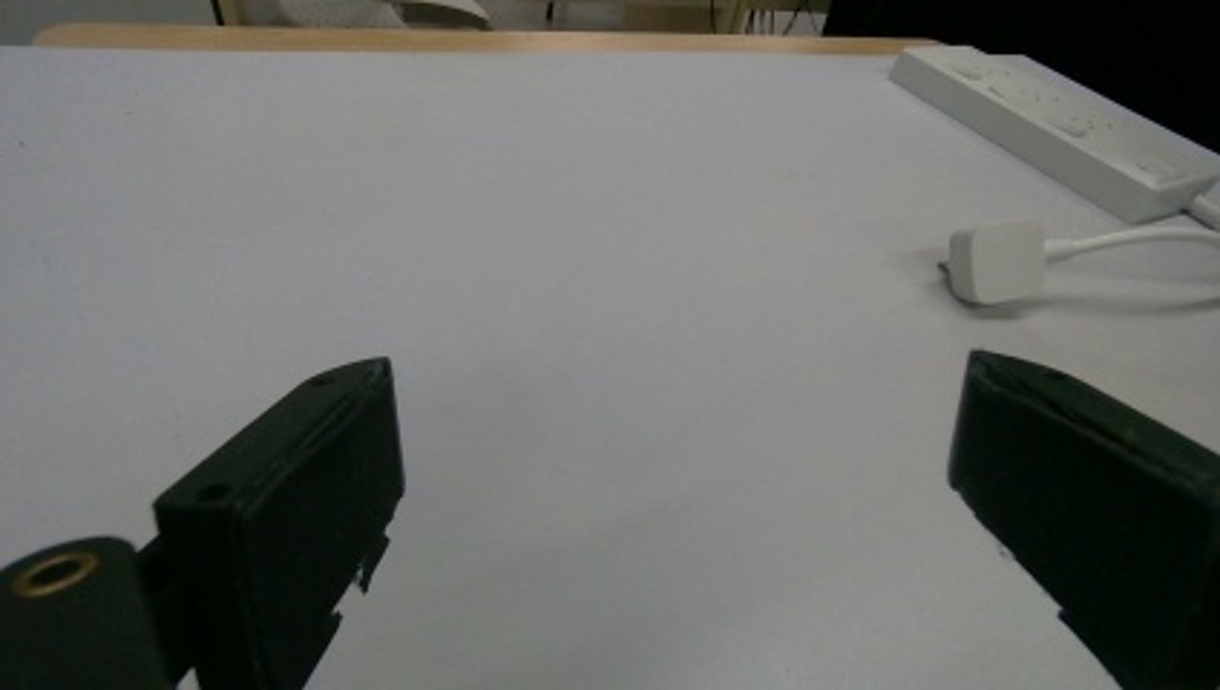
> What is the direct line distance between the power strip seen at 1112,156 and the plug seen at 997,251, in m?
0.198 meters
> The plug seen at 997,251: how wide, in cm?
4.2 centimeters
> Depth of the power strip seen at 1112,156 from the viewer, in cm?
39.5 centimeters
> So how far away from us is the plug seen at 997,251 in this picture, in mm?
283 millimeters
